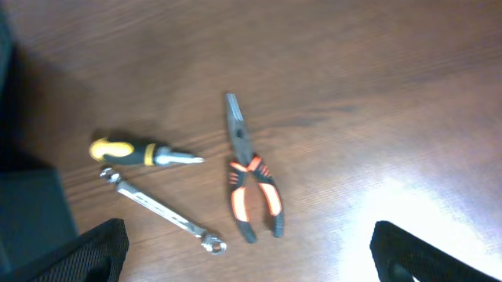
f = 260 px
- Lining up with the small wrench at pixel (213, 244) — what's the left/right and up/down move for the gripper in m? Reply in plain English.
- Translate 0.041 m to the left and 0.160 m down.
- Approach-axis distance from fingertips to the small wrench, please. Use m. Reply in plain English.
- 0.145 m from the fingertips.
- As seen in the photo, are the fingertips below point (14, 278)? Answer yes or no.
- No.
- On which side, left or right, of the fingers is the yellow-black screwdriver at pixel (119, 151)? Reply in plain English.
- Left, no doubt.
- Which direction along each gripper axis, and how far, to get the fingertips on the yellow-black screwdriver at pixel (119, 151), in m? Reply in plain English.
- The fingertips will meet the yellow-black screwdriver at pixel (119, 151) after a gripper-frame move of 0.138 m to the left, 0.051 m down and 0.166 m forward.
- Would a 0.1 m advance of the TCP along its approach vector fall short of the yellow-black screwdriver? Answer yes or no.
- yes
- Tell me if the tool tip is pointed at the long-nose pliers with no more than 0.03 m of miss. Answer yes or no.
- no
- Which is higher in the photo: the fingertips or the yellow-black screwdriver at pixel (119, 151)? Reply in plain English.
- In the photo, the yellow-black screwdriver at pixel (119, 151) appears higher than the fingertips.
